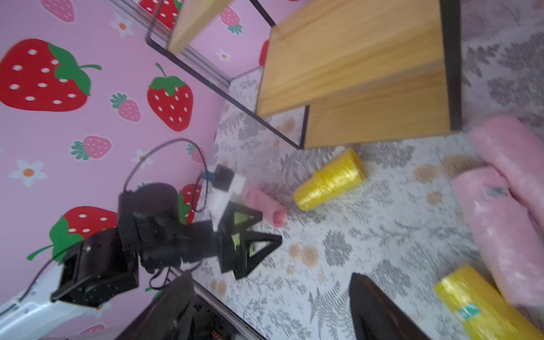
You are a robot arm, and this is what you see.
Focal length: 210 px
Q: What is the depth value of the surface at (203, 155)?
A: 869 millimetres.
Q: What's the distance to the surface at (221, 200) from the camera position?
A: 326 millimetres.
Q: What depth does the camera see the surface at (365, 158) at?
A: 422 millimetres.
Q: In three-dimensional space, how far apart are the surface at (110, 282) and the surface at (20, 189)?
A: 502 millimetres.
Q: How much distance separates the camera from the surface at (215, 139)?
A: 835 millimetres.
Q: Depth reading at the surface at (20, 189)?
A: 514 millimetres.
Q: Need the closer of the surface at (110, 282) and the surface at (173, 72) to the camera.
A: The surface at (110, 282).
